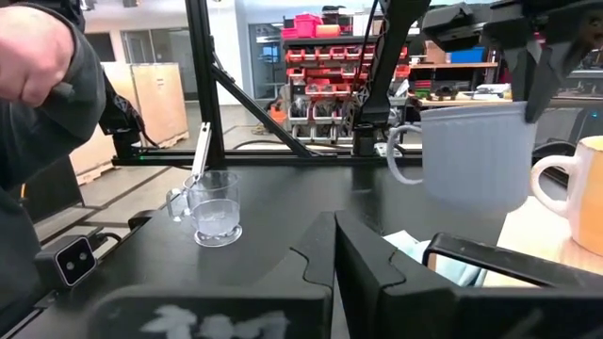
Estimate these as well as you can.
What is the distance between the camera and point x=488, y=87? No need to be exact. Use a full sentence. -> The distance between the lens and point x=488, y=87 is 2.18 m.
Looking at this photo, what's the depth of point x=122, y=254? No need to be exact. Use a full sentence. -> The range from the camera to point x=122, y=254 is 0.40 m.
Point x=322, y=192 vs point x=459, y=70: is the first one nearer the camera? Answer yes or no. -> yes
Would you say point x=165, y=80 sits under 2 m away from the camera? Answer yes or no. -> no
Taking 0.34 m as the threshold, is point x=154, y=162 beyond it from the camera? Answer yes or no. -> yes
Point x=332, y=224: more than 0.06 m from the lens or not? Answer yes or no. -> yes
